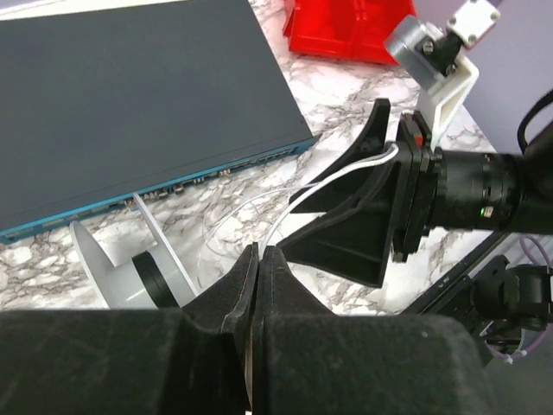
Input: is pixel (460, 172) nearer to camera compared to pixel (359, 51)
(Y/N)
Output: Y
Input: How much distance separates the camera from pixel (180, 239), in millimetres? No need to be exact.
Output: 481 mm
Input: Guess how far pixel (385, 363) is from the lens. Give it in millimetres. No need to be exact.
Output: 32 mm
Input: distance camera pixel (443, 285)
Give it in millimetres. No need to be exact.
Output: 578 mm
